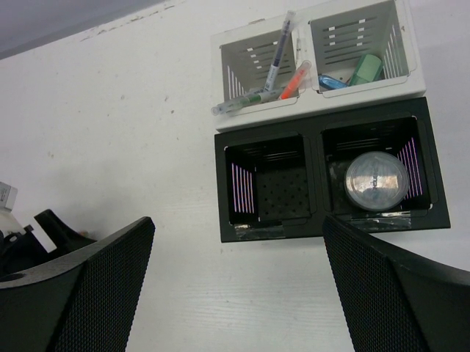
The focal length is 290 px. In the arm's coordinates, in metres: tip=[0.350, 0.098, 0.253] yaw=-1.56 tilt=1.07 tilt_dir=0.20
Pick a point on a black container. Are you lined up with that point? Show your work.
Black container: pixel (281, 170)
Where the gripper would land if it went straight down: (283, 220)
Gap right in the image: about -0.022 m
Gap up in the image: about 0.066 m
Image right, in the arm's axes = (cos(yaw), sin(yaw)) = (cos(-1.56), sin(-1.56)) = (0.011, -1.000)
Image up, in the arm's axes = (-sin(yaw), cos(yaw)) = (1.000, 0.011)
Move = gap right * image right + gap up * image up = -0.022 * (0.011, -1.000) + 0.066 * (1.000, 0.011) = (0.066, 0.023) m
Goal = tip + move = (0.350, 0.098) + (0.066, 0.023) = (0.416, 0.121) m
Distance to move = sqrt(0.066^2 + 0.023^2) = 0.070 m
Lined up (within 0.02 m)? 0.070 >= 0.02, so no
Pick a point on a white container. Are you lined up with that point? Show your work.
White container: pixel (338, 31)
Where the gripper would land if it went straight down: (283, 220)
Gap right in the image: about 0.058 m
Gap up in the image: about 0.189 m
Image right, in the arm's axes = (cos(yaw), sin(yaw)) = (cos(-1.56), sin(-1.56)) = (0.011, -1.000)
Image up, in the arm's axes = (-sin(yaw), cos(yaw)) = (1.000, 0.011)
Move = gap right * image right + gap up * image up = 0.058 * (0.011, -1.000) + 0.189 * (1.000, 0.011) = (0.190, -0.056) m
Goal = tip + move = (0.350, 0.098) + (0.190, -0.056) = (0.540, 0.042) m
Distance to move = sqrt(0.190^2 + (-0.056)^2) = 0.198 m
Lined up (within 0.02 m)? 0.198 >= 0.02, so no
